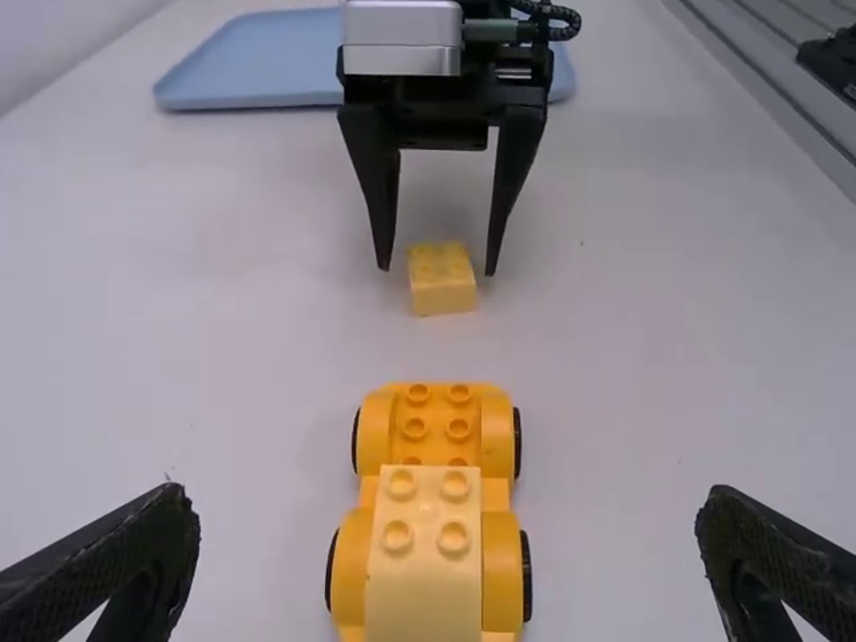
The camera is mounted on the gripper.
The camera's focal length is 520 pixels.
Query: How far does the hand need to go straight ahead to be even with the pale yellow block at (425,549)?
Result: The gripper's remaining advance to be level with the pale yellow block at (425,549) is 3.3 centimeters.
